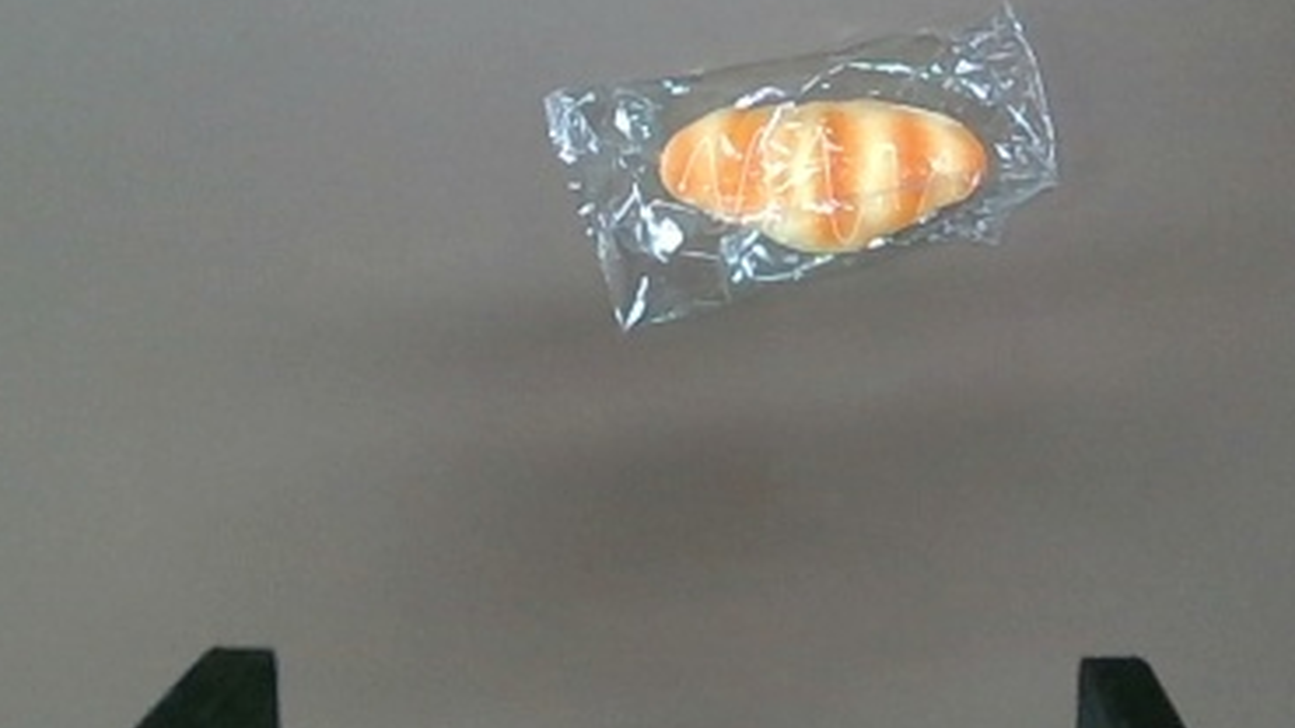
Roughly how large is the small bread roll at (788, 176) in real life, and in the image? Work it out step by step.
Actual size ≈ 13.0 cm
Edge pixels: (663, 176), (981, 176)
Size in the image = 981 − 663 = 318 px
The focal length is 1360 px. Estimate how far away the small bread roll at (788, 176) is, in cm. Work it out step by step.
Distance from the camera = focal length × actual size / size in the image = 1360 × 13.0 / 318 = 55.6 cm
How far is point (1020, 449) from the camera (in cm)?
58.4
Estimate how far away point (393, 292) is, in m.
0.570
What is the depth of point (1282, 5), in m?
0.563
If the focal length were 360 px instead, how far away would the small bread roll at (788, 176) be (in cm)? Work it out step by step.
Distance from the camera = focal length × actual size / size in the image = 360 × 13.0 / 318 = 14.7 cm
